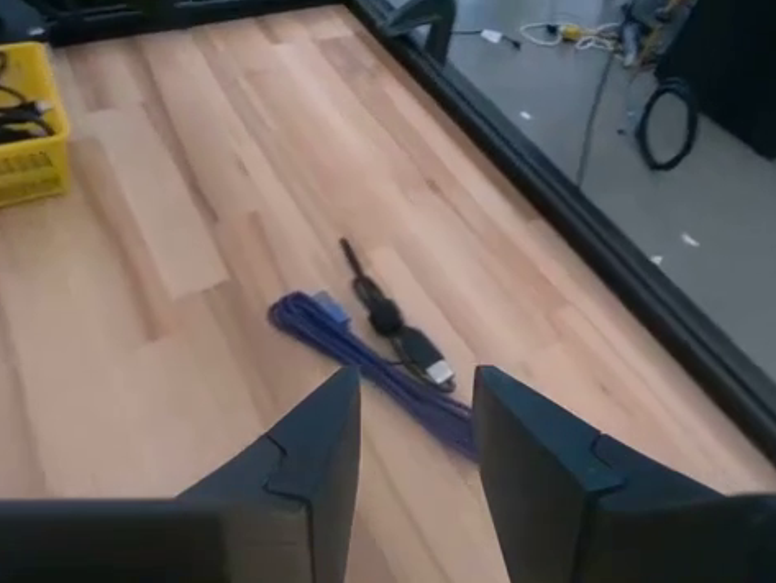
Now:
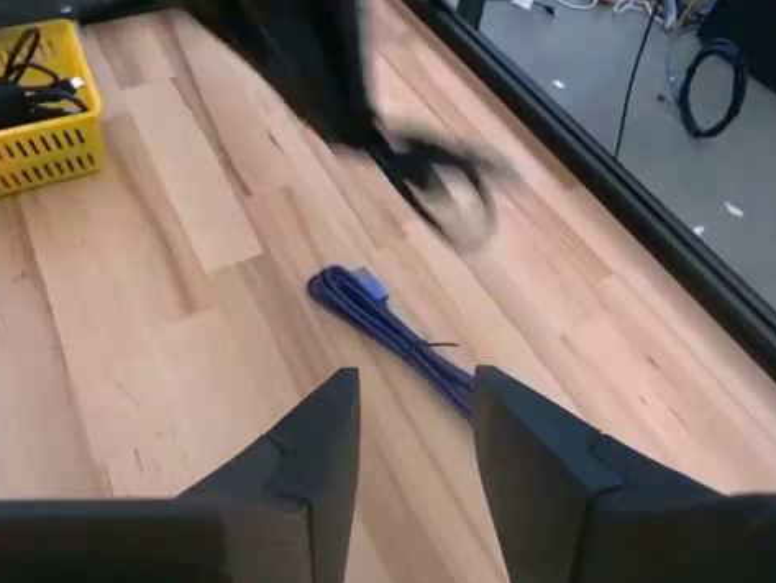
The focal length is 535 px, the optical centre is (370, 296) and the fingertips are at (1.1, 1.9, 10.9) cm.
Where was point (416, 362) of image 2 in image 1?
[380, 380]
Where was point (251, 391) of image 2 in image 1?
[213, 416]
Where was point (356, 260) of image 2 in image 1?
[319, 285]
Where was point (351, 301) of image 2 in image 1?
[314, 325]
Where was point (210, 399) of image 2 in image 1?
[171, 424]
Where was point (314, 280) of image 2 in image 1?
[276, 305]
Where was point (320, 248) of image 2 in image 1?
[285, 275]
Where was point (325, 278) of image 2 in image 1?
[287, 304]
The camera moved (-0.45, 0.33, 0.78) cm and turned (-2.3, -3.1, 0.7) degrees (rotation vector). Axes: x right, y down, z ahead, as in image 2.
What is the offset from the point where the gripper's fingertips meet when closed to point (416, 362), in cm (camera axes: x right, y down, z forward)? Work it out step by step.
In image 1: (380, 380)
Lens distortion: small
Without the rotation = (380, 380) rotated by (2.3, 3.1, -0.7) degrees = (410, 358)
Parallax in x = 410 − 416 = -6 px, too small to triangulate
Depth ≈ 32.3 cm
Right of the camera = (x − centre x) × depth ÷ focal length = (416 − 370) × 32.3 ÷ 535 = 2.8 cm
Down from the camera = (y − centre y) × depth ÷ focal length = (362 − 296) × 32.3 ÷ 535 = 4.0 cm
Offset = (right, down, depth) − fingertips = (2.8, 4.0, 32.3) − (1.1, 1.9, 10.9) = (1.7, 2.1, 21.4) cm
If I closed now, would that point be between the fingertips? no
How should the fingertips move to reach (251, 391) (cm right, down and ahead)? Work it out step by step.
In image 1: (213, 416)
Lens distortion: small
Without the rotation = (213, 416) rotated by (2.3, 3.1, -0.7) degrees = (246, 394)
Parallax in x = 246 − 251 = -5 px, too small to triangulate
Depth ≈ 30.8 cm
Right of the camera = (x − centre x) × depth ÷ focal length = (251 − 370) × 30.8 ÷ 535 = -6.9 cm
Down from the camera = (y − centre y) × depth ÷ focal length = (391 − 296) × 30.8 ÷ 535 = 5.5 cm
Offset = (right, down, depth) − fingertips = (-6.9, 5.5, 30.8) − (1.1, 1.9, 10.9) = (-8.0, 3.6, 19.9) cm
If I closed now, would that point be between the fingertips? no
